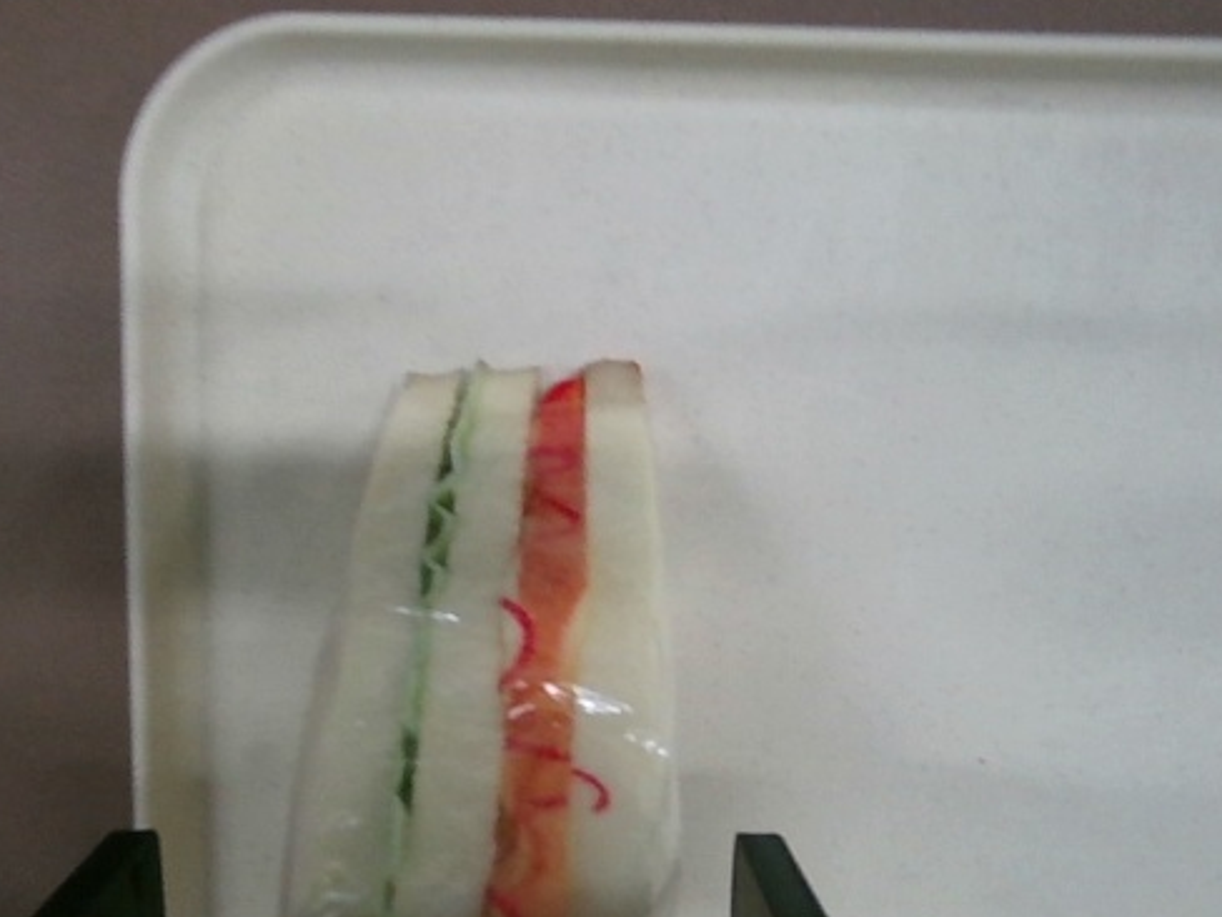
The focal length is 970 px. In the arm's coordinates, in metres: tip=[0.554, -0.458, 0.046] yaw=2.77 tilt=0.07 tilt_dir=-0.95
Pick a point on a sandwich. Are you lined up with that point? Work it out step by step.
Sandwich: at (497, 750)
Where the gripper would land: (455, 848)
Gap right in the image ≈ 0.009 m
Gap up in the image ≈ 0.026 m
Image right, in the arm's axes = (cos(yaw), sin(yaw)) = (cos(2.77), sin(2.77)) = (-0.932, 0.363)
Image up, in the arm's axes = (-sin(yaw), cos(yaw)) = (-0.363, -0.932)
Move = gap right * image right + gap up * image up = 0.009 * (-0.932, 0.363) + 0.026 * (-0.363, -0.932) = (-0.018, -0.021) m
New position = tip + move = (0.554, -0.458) + (-0.018, -0.021) = (0.536, -0.479) m
Distance to move = sqrt((-0.018)^2 + (-0.021)^2) = 0.028 m
Lined up (within 0.02 m)? 0.028 >= 0.02, so no
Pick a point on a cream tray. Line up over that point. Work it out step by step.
Cream tray: at (972, 424)
Where the gripper would land: (455, 848)
Gap right in the image ≈ 0.099 m
Gap up in the image ≈ 0.069 m
Image right, in the arm's axes = (cos(yaw), sin(yaw)) = (cos(2.77), sin(2.77)) = (-0.932, 0.363)
Image up, in the arm's axes = (-sin(yaw), cos(yaw)) = (-0.363, -0.932)
Move = gap right * image right + gap up * image up = 0.099 * (-0.932, 0.363) + 0.069 * (-0.363, -0.932) = (-0.117, -0.028) m
New position = tip + move = (0.554, -0.458) + (-0.117, -0.028) = (0.437, -0.486) m
Distance to move = sqrt((-0.117)^2 + (-0.028)^2) = 0.120 m
Lined up already (within 0.02 m)? 0.120 >= 0.02, so no
